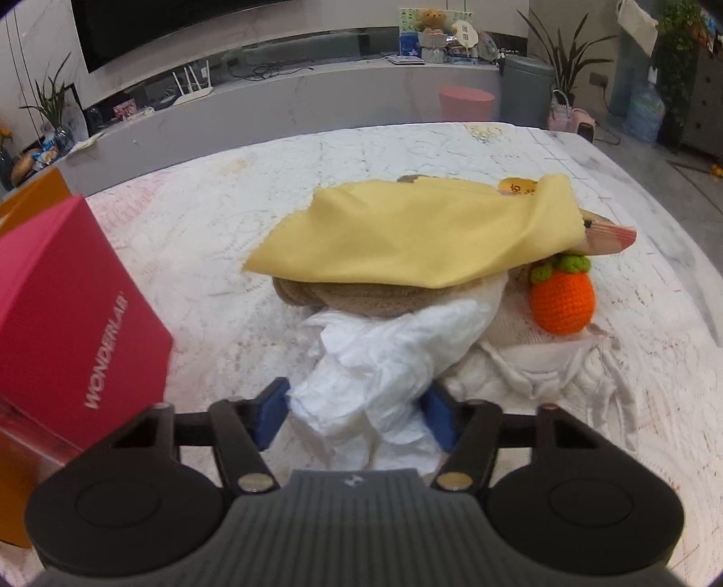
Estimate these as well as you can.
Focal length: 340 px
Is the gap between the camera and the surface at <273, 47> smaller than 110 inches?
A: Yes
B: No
A
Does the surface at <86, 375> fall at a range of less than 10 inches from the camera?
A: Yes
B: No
A
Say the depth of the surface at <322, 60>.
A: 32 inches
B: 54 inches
B
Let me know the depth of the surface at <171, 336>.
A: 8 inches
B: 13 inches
A
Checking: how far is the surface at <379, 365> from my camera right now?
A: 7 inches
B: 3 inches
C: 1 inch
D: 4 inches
D
